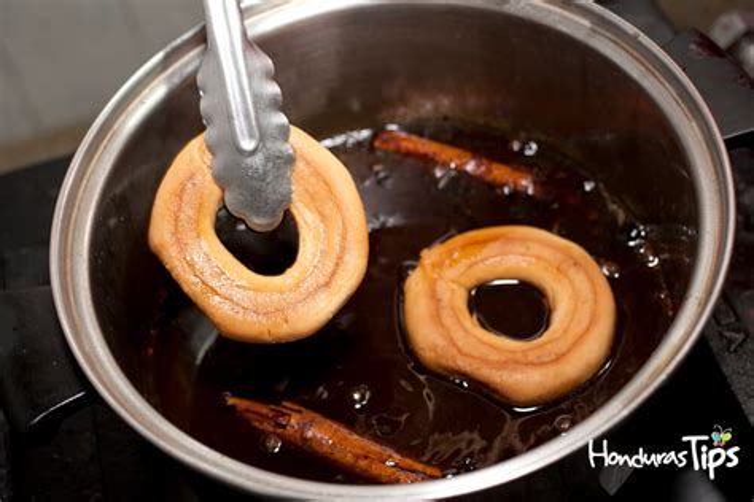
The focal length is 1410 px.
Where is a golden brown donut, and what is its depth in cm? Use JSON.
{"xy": [244, 286], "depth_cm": 51.6}
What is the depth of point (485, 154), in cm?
62.4
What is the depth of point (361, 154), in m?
0.63
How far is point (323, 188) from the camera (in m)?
0.53
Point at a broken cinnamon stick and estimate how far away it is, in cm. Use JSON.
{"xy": [333, 442], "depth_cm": 52.0}
